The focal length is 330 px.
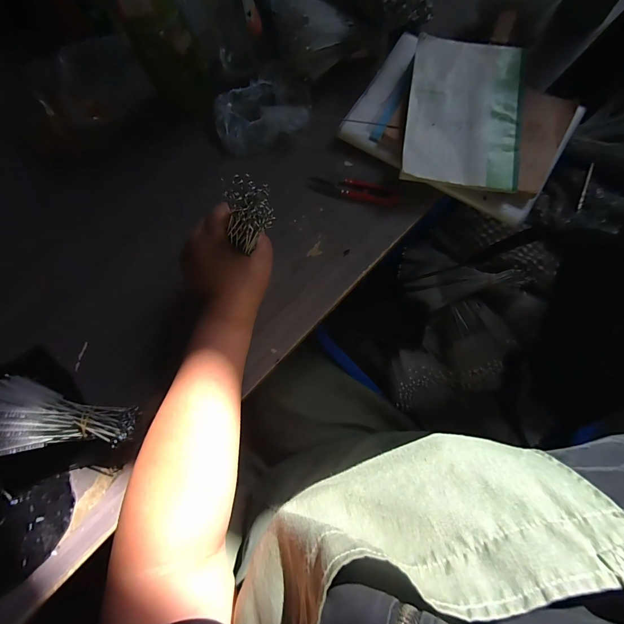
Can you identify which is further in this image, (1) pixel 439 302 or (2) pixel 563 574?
(1) pixel 439 302

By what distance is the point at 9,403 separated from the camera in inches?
13.11

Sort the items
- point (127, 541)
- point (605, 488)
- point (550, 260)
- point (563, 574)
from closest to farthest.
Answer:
point (563, 574) → point (605, 488) → point (127, 541) → point (550, 260)

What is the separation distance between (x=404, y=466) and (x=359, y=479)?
0.033 m

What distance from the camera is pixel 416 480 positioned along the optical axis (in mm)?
214

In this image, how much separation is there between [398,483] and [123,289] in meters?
0.401

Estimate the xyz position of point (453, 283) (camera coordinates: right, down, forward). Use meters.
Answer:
(0.223, -0.045, 0.519)

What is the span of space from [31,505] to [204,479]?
264mm

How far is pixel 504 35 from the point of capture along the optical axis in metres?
0.420

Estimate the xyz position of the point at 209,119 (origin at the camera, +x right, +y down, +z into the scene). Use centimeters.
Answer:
(-14.1, -26.3, 44.9)

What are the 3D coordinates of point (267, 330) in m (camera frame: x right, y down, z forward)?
(-0.054, 0.023, 0.393)

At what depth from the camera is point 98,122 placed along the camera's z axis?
43.4cm

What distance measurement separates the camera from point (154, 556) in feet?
0.754

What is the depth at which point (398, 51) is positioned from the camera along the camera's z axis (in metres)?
0.456

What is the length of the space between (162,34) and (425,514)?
1.770 feet

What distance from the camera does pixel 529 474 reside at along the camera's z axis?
0.633 feet

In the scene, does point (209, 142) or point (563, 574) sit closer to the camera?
point (563, 574)

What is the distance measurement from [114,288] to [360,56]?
0.461 meters

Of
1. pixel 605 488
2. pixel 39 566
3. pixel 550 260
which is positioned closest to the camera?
pixel 605 488

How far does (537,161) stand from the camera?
39.5cm

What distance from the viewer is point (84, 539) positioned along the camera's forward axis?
0.363 metres

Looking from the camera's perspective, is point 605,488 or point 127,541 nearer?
point 605,488

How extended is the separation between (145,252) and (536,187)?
19.70 inches
